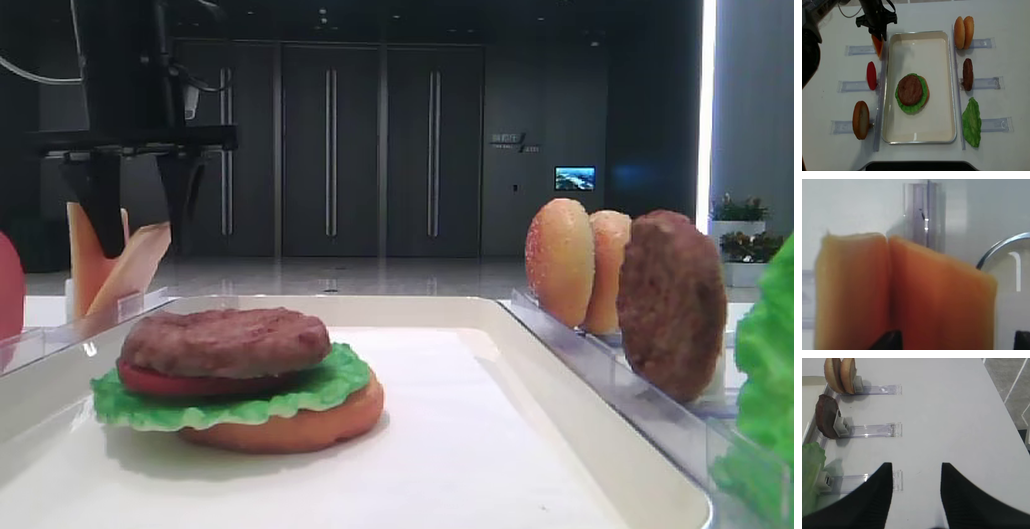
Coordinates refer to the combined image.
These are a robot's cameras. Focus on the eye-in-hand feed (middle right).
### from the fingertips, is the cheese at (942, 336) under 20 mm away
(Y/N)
Y

